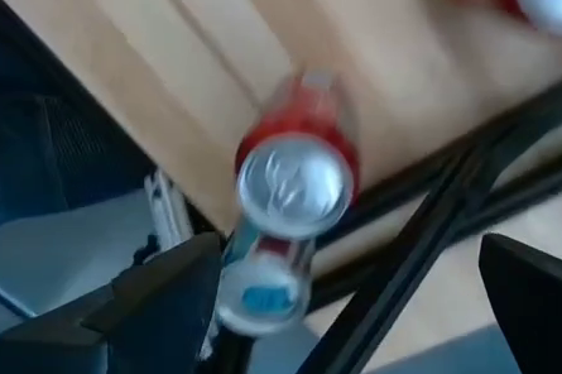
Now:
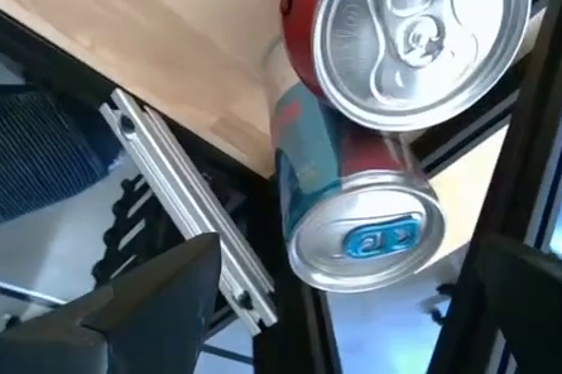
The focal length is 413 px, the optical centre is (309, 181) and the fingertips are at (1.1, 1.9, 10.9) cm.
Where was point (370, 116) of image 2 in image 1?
[264, 222]
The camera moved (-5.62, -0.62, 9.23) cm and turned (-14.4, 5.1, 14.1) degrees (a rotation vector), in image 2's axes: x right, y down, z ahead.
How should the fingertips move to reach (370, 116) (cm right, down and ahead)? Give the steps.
Same point in image 1: (264, 222)
Lens distortion: small
With the camera's turn undone = (264, 222) rotated by (14.4, -5.1, -14.1) degrees = (225, 133)
Disparity in x = 225 - 370 = -145 px
Pixels from centre = 225 - 309 = -84 px
Depth = (focal length · move right - pixels from centre · move ahead) / disparity = (413 · (-5.62) - (-84) · 9.23) / (-145) = (-2321.06 - (-775.32)) / (-145) = -1545.74 / (-145) = 10.7 cm
Right of the camera = (x - centre x) · depth / focal length = (370 - 309) · 10.7 / 413 = 1.6 cm
Down from the camera = (y - centre y) · depth / focal length = (116 - 181) · 10.7 / 413 = -1.7 cm
Offset = (right, down, depth) - fingertips = (1.6, -1.7, 10.7) - (1.1, 1.9, 10.9) = (0.5, -3.6, -0.2) cm
Between the fingers? no
